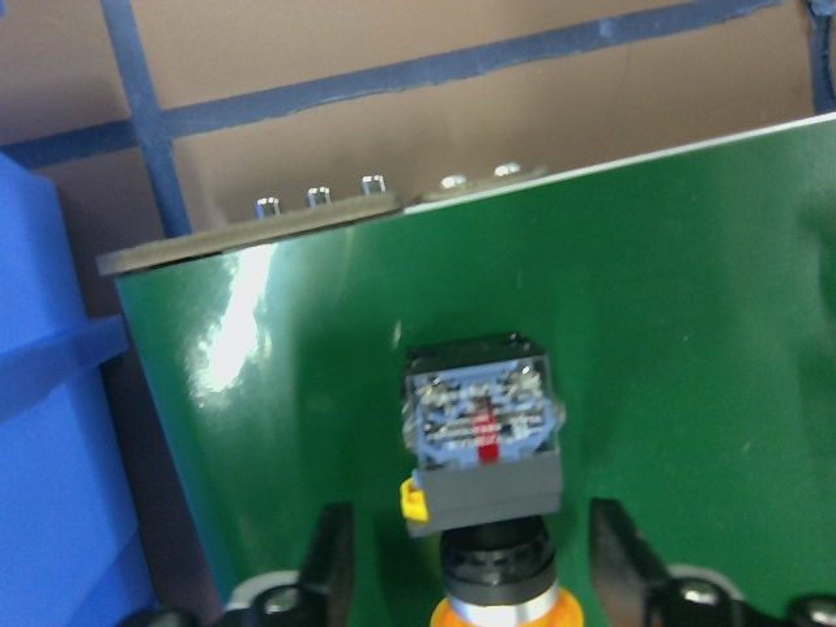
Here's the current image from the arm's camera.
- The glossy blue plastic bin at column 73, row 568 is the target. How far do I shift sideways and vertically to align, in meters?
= left by 0.119 / down by 0.022
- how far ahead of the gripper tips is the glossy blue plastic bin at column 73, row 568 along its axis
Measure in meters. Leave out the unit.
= 0.020
